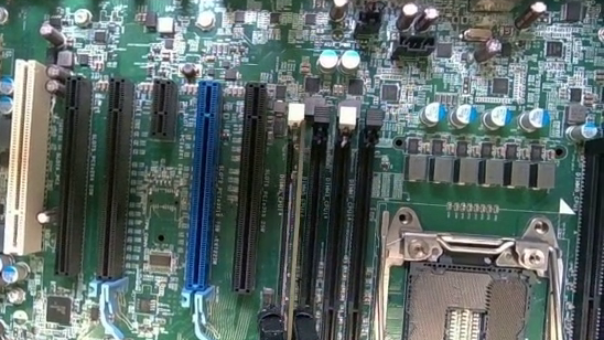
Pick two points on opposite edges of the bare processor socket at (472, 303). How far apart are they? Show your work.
Actual size ~ 7.4 cm
Edges: (377, 297), (555, 309)
Size in pixels = sqrt((555 - 377)**2 + (309 - 297)**2) = 178 px
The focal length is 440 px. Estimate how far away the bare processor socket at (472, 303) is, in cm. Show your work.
Depth = focal length * actual size / size in pixels = 440 * 7.4 / 178 = 18.3 cm
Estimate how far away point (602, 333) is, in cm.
17.7
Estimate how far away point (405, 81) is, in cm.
18.7
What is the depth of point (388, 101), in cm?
18.8
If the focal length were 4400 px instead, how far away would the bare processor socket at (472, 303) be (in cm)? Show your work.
Depth = focal length * actual size / size in pixels = 4400 * 7.4 / 178 = 182.9 cm
